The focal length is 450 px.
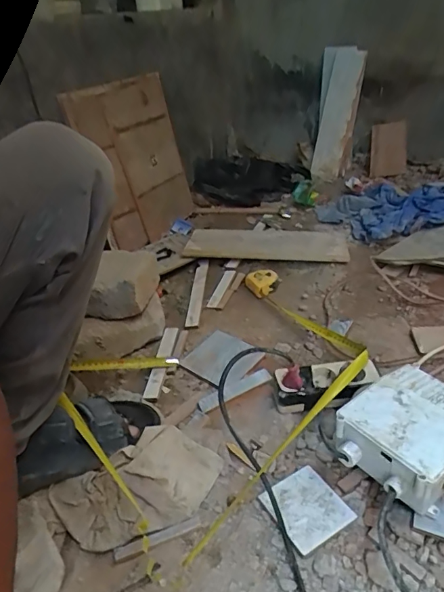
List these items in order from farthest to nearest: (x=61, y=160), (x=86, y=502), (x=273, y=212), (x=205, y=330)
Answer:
(x=273, y=212), (x=205, y=330), (x=86, y=502), (x=61, y=160)

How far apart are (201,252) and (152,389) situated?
1.506 feet

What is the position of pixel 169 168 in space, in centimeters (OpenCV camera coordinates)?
(-14.9, -36.1, 128.7)

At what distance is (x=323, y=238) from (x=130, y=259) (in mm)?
545

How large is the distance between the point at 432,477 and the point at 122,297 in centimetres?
55.3

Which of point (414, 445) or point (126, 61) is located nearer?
point (414, 445)

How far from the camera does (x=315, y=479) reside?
22.78 inches

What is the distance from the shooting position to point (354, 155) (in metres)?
1.641

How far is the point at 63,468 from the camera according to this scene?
0.589 m

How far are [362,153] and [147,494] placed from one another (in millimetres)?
1444

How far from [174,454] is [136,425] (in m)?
0.074

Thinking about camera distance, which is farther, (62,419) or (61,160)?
(62,419)

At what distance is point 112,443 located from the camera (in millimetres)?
601

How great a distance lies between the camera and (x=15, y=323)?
0.456 meters

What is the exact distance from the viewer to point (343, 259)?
3.468 ft

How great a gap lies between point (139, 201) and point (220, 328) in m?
0.513

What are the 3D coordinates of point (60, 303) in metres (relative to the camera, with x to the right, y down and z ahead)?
(-0.166, 0.007, 0.465)

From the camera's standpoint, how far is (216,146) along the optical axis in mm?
1721

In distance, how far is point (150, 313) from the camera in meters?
0.864

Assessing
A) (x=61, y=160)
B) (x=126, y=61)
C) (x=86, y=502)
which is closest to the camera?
(x=61, y=160)

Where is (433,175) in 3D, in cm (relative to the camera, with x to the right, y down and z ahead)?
(71.3, -40.7, 152.6)

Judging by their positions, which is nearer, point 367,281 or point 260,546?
point 260,546

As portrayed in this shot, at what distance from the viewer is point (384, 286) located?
3.128ft
